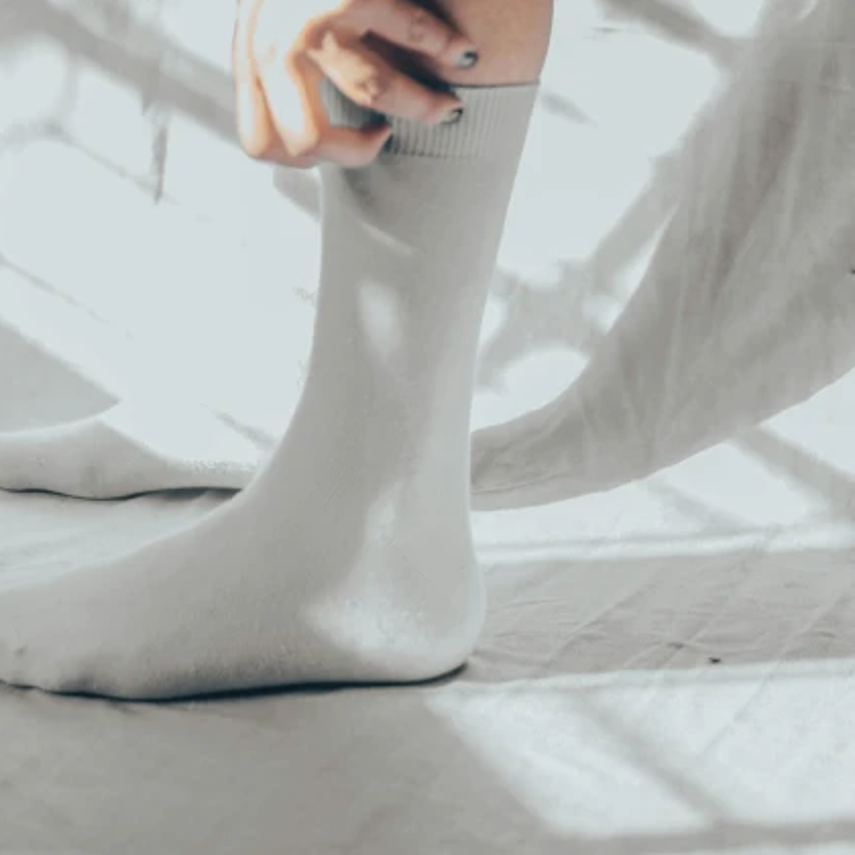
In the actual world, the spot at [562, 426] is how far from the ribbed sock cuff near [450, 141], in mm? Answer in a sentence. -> Between the spot at [562, 426] and the ribbed sock cuff near [450, 141], the distance is 496 millimeters.
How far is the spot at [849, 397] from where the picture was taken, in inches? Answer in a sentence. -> In this image, the depth of the spot at [849, 397] is roughly 65.2 inches.
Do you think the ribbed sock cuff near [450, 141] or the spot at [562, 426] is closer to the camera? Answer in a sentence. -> In the comparison between the ribbed sock cuff near [450, 141] and the spot at [562, 426], the closer to the camera is the ribbed sock cuff near [450, 141].
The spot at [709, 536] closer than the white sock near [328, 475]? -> No.
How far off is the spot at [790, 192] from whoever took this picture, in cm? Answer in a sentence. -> Measured from the camera, the spot at [790, 192] is 169.8 centimeters away.
